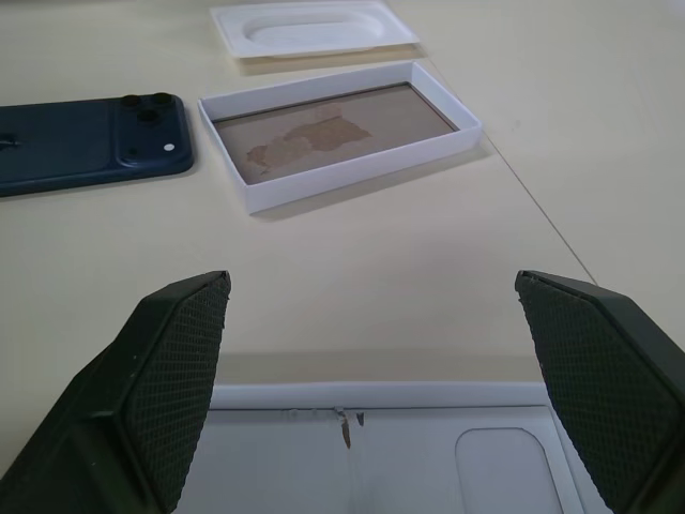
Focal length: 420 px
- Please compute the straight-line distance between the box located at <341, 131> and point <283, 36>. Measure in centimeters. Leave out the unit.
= 14.1
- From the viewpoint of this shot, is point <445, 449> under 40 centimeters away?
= Yep
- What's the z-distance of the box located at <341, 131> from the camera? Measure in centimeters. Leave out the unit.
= 29.7
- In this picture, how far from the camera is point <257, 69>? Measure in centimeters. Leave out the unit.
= 33.8
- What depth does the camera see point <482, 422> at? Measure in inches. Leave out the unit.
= 7.0
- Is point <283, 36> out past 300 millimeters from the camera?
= Yep
